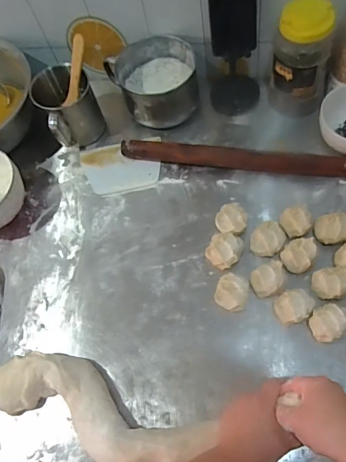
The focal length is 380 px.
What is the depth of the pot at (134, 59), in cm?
74.1
